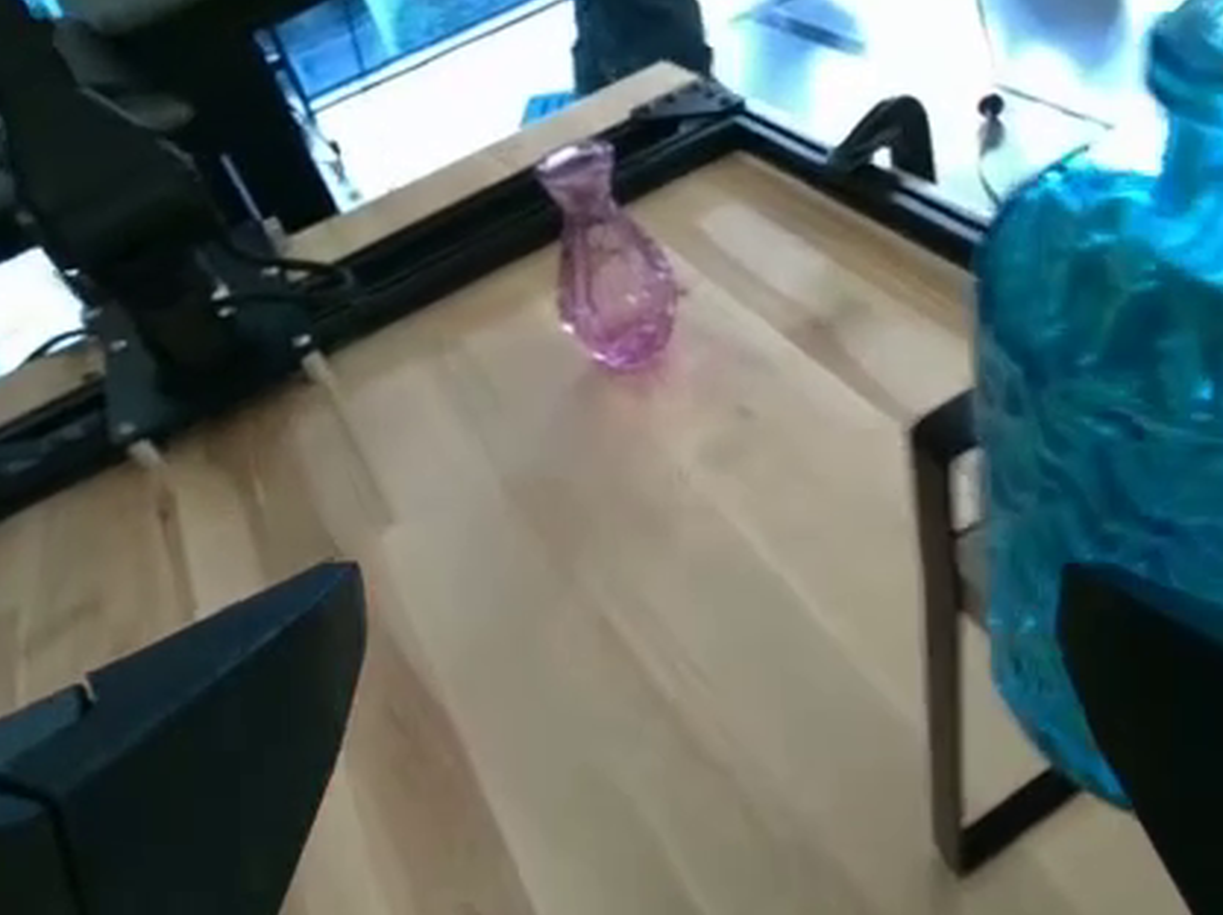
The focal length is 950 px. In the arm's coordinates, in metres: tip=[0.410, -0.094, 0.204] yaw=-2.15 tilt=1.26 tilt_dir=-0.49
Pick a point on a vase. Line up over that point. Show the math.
Vase: at (620, 291)
Where the gripper would land: below the image
Error right in the image: about -0.061 m
Error up in the image: about 0.331 m
Image right, in the arm's axes = (cos(yaw), sin(yaw)) = (cos(-2.15), sin(-2.15)) = (-0.547, -0.837)
Image up, in the arm's axes = (-sin(yaw), cos(yaw)) = (0.837, -0.547)
Move = error right * image right + error up * image up = -0.061 * (-0.547, -0.837) + 0.331 * (0.837, -0.547) = (0.310, -0.130) m
Target = tip + move = (0.410, -0.094) + (0.310, -0.130) = (0.720, -0.224) m
Distance to move = sqrt(0.310^2 + (-0.130)^2) = 0.336 m
Already lined up (within 0.02 m)? 0.336 >= 0.02, so no
